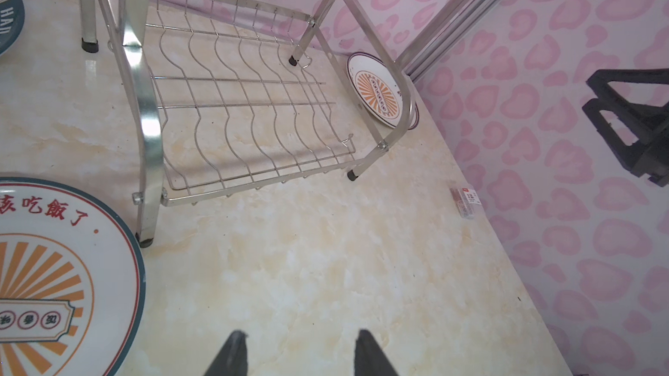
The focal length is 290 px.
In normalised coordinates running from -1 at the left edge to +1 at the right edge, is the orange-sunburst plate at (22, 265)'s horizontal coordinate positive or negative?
negative
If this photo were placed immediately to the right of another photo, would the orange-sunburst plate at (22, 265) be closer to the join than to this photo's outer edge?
yes
